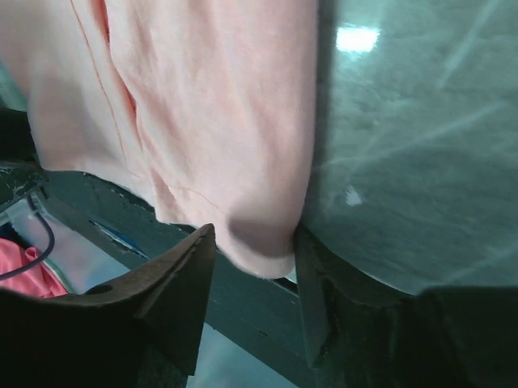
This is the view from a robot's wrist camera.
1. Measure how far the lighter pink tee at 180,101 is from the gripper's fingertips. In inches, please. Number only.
2.6
